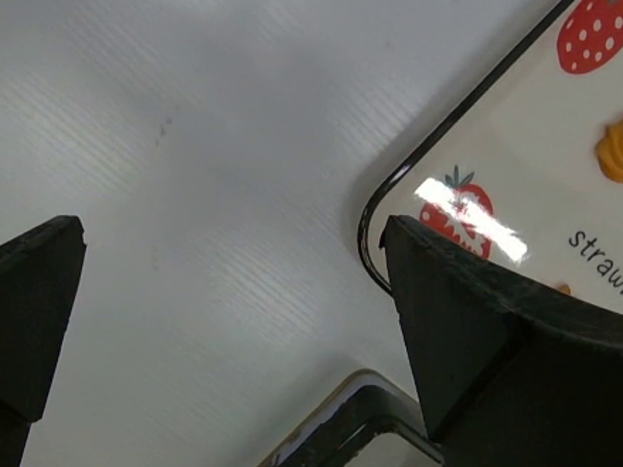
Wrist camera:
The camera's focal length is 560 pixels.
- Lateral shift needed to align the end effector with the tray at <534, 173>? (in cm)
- Probably 17.6 cm to the right.
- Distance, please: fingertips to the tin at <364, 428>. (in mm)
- 234 mm away.
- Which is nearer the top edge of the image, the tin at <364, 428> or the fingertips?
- The fingertips are nearer the top of the image than the tin at <364, 428>.
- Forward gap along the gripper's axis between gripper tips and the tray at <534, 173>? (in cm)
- It's 12.5 cm.
